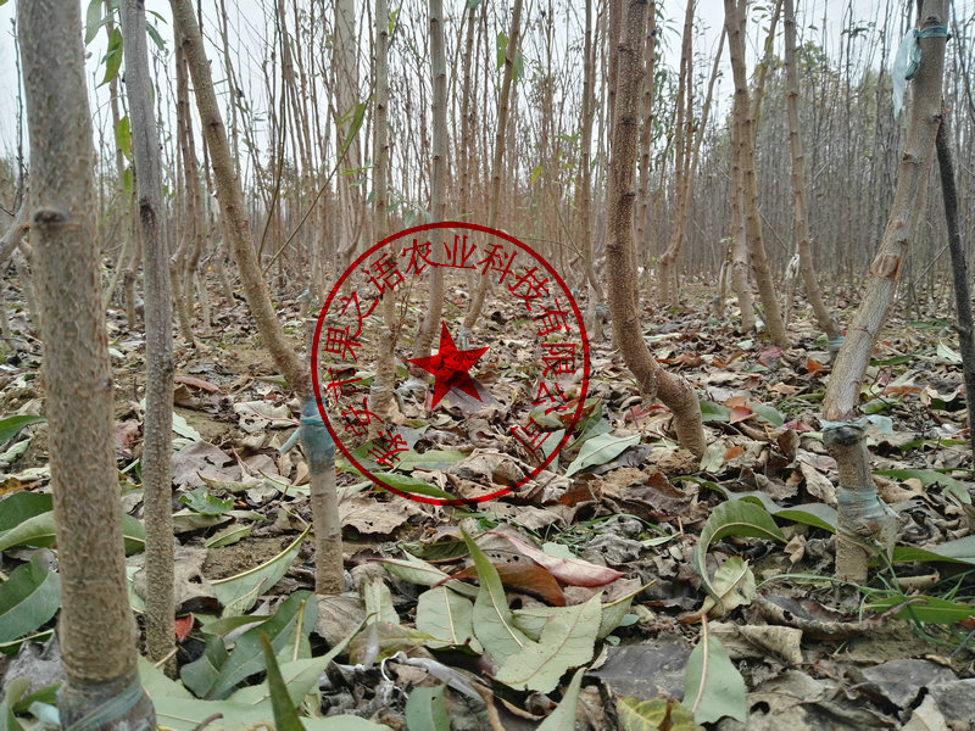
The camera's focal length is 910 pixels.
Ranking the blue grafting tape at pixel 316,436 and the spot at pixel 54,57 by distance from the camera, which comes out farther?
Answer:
Probably the blue grafting tape at pixel 316,436.
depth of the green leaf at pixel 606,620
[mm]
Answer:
The camera is 616mm from the green leaf at pixel 606,620.
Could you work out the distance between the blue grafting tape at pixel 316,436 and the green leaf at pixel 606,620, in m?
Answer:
Estimated: 0.231m.
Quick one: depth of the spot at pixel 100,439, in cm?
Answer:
42.4cm.
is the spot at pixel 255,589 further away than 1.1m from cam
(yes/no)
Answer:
No.
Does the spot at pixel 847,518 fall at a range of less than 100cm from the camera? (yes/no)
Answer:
Yes.
